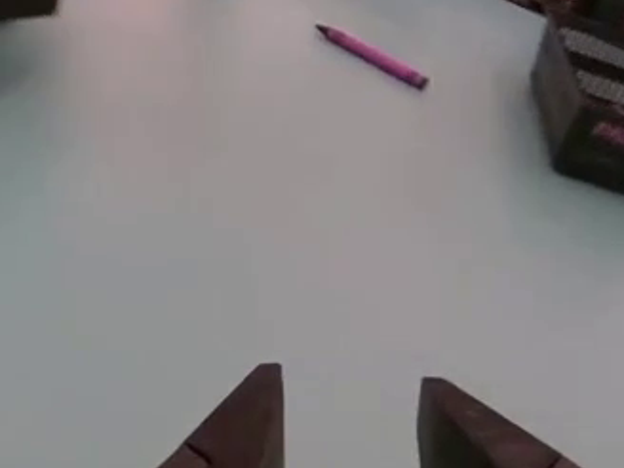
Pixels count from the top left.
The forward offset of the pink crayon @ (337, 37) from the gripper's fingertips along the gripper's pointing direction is 372 mm.
